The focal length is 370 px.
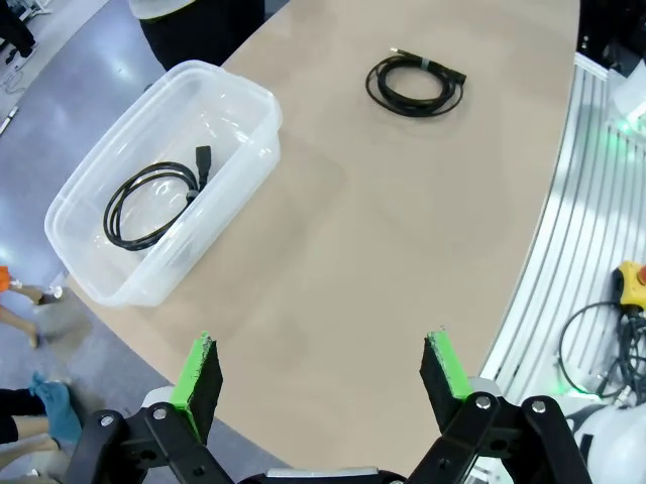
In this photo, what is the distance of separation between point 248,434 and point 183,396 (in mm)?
358

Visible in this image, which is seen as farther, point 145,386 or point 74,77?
point 74,77

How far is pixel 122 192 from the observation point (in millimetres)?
501

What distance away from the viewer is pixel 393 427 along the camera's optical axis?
1.292 feet

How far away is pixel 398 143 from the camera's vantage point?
515 millimetres

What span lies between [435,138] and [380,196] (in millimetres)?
132

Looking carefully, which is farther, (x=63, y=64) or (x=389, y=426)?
(x=63, y=64)

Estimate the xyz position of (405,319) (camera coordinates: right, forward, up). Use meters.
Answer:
(0.102, 0.435, -0.086)

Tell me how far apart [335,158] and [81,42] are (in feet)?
9.912

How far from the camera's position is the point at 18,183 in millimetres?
1777

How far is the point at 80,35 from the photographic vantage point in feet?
7.318

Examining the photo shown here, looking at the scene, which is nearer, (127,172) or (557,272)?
(127,172)

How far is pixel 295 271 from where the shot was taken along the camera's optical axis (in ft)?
1.535

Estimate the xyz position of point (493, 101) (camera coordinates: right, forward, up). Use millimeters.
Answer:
(284, 528, 245)

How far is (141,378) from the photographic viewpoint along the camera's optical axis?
1328 mm

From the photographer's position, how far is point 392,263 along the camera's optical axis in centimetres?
45.9

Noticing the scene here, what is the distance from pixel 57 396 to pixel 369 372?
1542 millimetres
